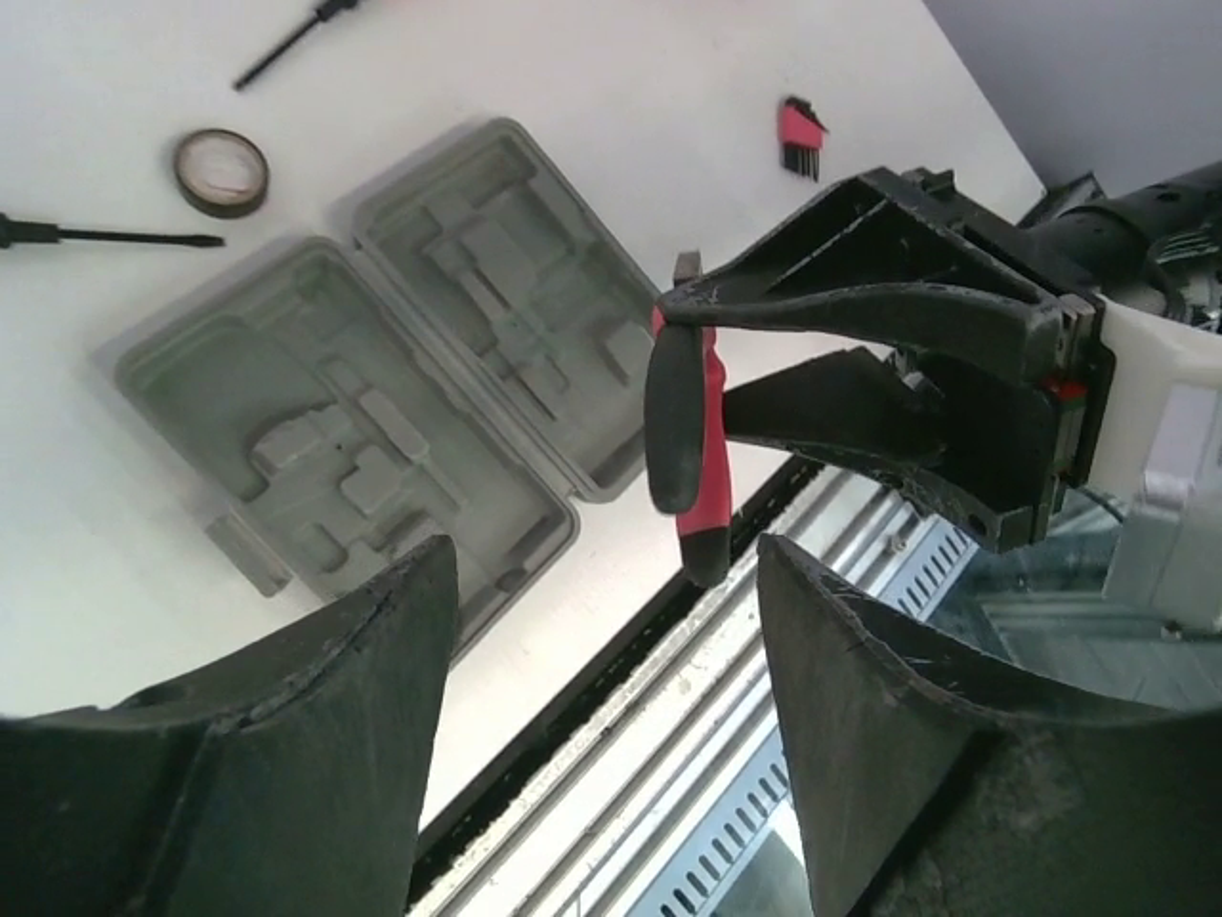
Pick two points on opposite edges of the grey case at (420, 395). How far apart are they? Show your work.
Physical size ≈ 19.8 cm
Opposite edges: (310, 241), (543, 567)
Size in pixels = √((543 - 310)² + (567 - 241)²) = 401 px
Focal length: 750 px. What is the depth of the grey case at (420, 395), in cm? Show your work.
Distance = focal length × physical size / size in pixels = 750 × 19.8 / 401 = 37.0 cm
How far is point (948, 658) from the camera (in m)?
0.09
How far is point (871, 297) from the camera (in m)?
0.21
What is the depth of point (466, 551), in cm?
38.2
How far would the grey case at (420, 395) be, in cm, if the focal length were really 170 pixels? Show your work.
Distance = focal length × physical size / size in pixels = 170 × 19.8 / 401 = 8.4 cm
